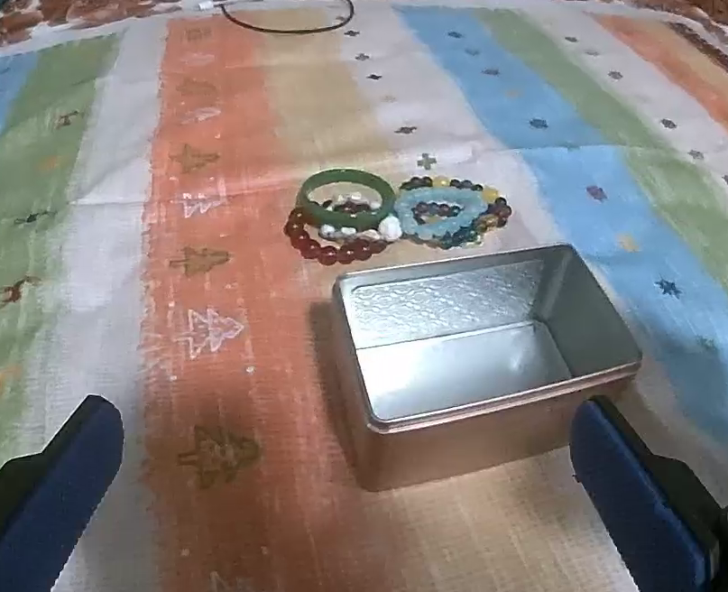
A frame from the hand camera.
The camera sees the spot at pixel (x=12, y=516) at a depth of 6.6 cm.
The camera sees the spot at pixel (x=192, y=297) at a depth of 34.3 cm.
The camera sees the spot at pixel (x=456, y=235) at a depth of 40.1 cm.
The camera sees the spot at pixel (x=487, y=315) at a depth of 32.8 cm.
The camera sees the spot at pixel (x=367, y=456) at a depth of 24.7 cm.
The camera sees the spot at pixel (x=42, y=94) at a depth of 52.7 cm.
